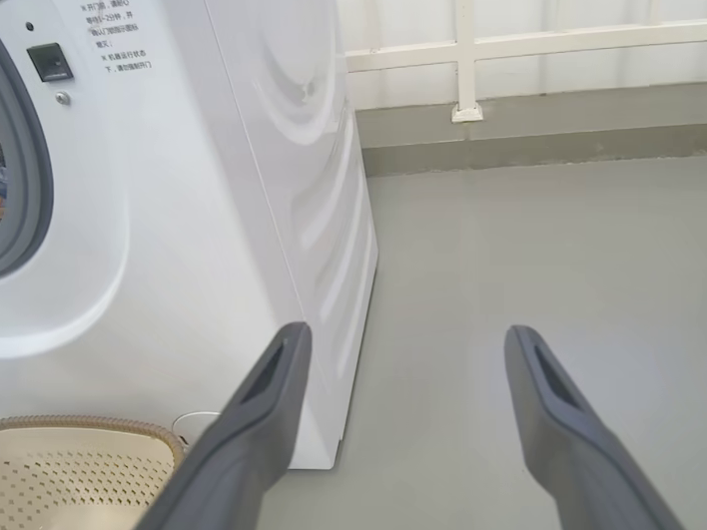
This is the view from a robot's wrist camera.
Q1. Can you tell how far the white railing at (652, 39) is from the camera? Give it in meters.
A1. Close to 0.93 m.

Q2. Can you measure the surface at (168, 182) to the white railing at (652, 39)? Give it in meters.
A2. About 1.03 m, straight-line.

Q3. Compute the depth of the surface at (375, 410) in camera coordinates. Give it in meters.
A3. Looks like 0.59 m.

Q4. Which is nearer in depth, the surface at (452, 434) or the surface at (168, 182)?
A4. The surface at (168, 182), by the look of it.

